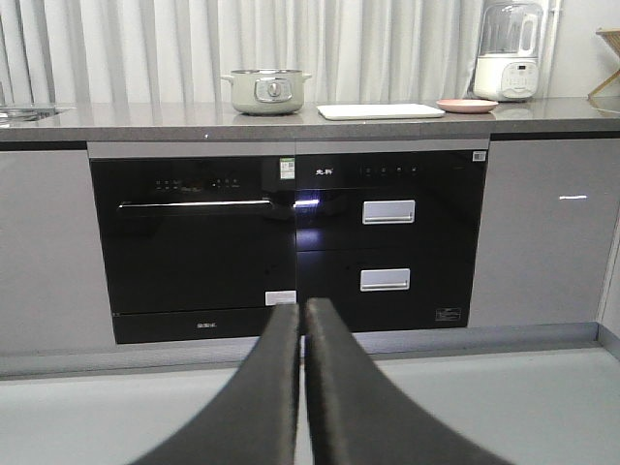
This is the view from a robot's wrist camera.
Question: Please give distance of the spot at pixel <506, 71> from the spot at pixel <470, 290>. I need it in meters. Format: JSON
Answer: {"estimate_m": 0.83}

Question: Point to the cream-white tray. Format: JSON
Answer: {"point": [380, 110]}

Question: Say how far the spot at pixel <501, 134> is from the spot at pixel <319, 169>. I need it in meters. Format: JSON
Answer: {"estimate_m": 0.56}

